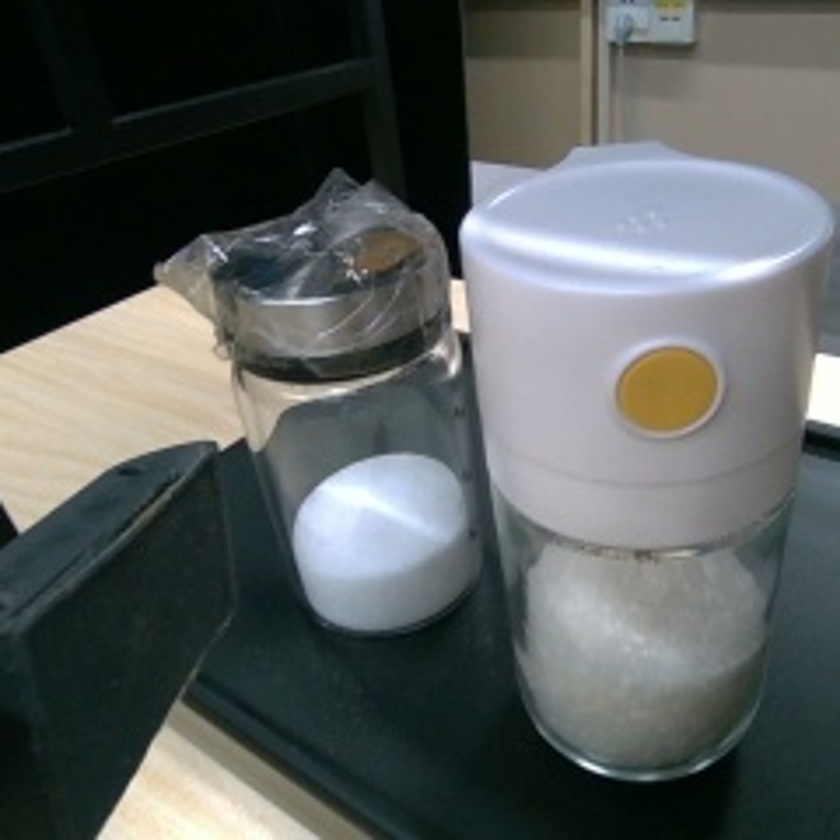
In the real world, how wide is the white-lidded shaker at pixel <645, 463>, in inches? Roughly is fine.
about 2 in

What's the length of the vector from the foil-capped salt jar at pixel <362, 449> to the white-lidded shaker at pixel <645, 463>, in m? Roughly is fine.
about 0.09 m

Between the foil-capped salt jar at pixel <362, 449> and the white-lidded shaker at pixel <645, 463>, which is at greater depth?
the foil-capped salt jar

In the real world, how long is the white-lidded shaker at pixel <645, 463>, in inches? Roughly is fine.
about 5 in

